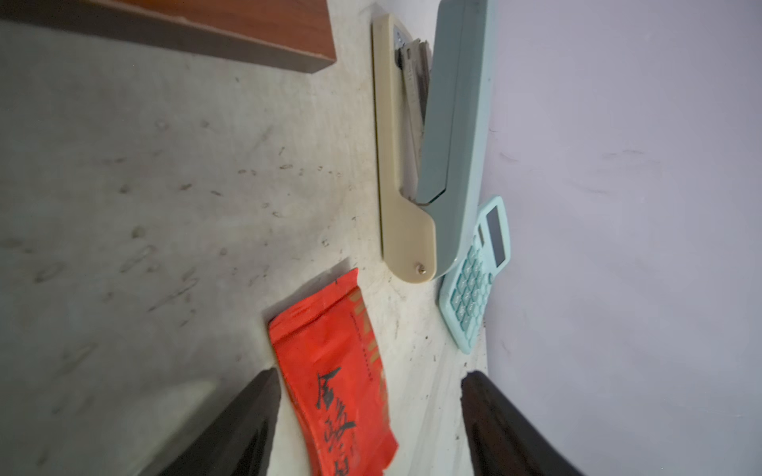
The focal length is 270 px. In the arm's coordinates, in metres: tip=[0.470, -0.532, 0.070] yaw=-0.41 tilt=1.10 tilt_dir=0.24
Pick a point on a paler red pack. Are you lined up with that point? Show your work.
Paler red pack: pixel (321, 334)
Spot straight below the gripper: (317, 369)
Gap right in the picture ~ 0.002 m
Gap up in the picture ~ 0.012 m
Picture right, in the arm's axes = (cos(yaw), sin(yaw)) = (cos(-0.41), sin(-0.41)) = (0.917, -0.399)
Picture up, in the arm's axes = (-sin(yaw), cos(yaw)) = (0.399, 0.917)
Move = gap right * picture right + gap up * picture up = 0.002 * (0.917, -0.399) + 0.012 * (0.399, 0.917) = (0.007, 0.010) m
New position = tip + move = (0.470, -0.532) + (0.007, 0.010) = (0.477, -0.522) m
Length of the move = sqrt(0.007**2 + 0.010**2) = 0.012 m
Lined up (within 0.02 m)? 0.012 < 0.02, so yes
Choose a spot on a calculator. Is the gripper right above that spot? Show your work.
Calculator: pixel (464, 293)
Spot straight below the gripper: (317, 369)
Gap right in the picture ~ 0.203 m
Gap up in the picture ~ 0.011 m
Picture right, in the arm's axes = (cos(yaw), sin(yaw)) = (cos(-0.41), sin(-0.41)) = (0.917, -0.399)
Picture up, in the arm's axes = (-sin(yaw), cos(yaw)) = (0.399, 0.917)
Move = gap right * picture right + gap up * picture up = 0.203 * (0.917, -0.399) + 0.011 * (0.399, 0.917) = (0.191, -0.071) m
New position = tip + move = (0.470, -0.532) + (0.191, -0.071) = (0.661, -0.603) m
Length of the move = sqrt(0.191**2 + (-0.071)**2) = 0.204 m
Lined up (within 0.02 m)? 0.204 >= 0.02, so no
